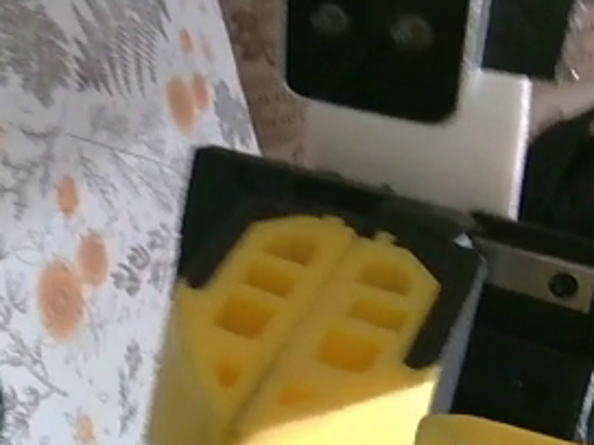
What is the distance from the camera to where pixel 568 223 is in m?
0.261

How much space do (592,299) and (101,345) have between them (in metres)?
0.305

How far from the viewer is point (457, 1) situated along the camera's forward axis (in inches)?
6.95

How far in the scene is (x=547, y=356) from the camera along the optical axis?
0.658ft

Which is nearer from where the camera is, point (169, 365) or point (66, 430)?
point (169, 365)

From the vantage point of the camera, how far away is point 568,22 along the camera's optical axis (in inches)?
7.20

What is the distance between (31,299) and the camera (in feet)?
1.293

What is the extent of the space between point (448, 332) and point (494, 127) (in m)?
0.060

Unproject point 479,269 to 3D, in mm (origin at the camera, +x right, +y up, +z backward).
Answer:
(34, -9, -174)

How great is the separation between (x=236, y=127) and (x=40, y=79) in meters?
0.281

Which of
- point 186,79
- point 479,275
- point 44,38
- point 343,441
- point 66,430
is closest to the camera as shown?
point 343,441

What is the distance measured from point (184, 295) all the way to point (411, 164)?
2.98 inches

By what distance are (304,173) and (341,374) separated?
2.61 inches

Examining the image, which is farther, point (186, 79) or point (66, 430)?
point (186, 79)

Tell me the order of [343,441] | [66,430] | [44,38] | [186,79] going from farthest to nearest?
[186,79] > [44,38] > [66,430] > [343,441]

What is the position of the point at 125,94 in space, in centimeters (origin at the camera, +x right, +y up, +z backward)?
(-10.6, 7.9, -51.5)

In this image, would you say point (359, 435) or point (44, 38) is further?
point (44, 38)

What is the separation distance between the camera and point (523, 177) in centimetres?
27.2

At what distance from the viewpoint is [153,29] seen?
0.568m

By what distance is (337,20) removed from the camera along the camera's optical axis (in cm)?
18.6

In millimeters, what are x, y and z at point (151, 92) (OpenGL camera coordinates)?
(-96, 86, -553)

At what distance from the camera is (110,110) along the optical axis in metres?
0.493
